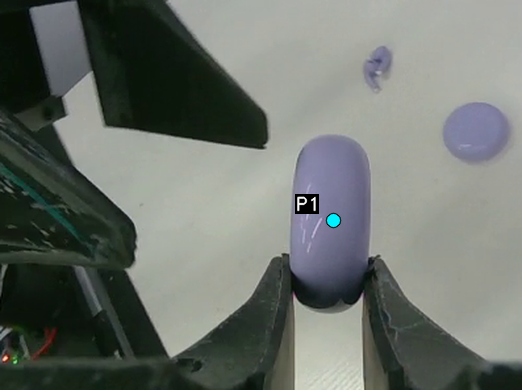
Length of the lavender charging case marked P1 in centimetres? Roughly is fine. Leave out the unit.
4

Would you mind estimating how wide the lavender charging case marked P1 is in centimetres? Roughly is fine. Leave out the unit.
2

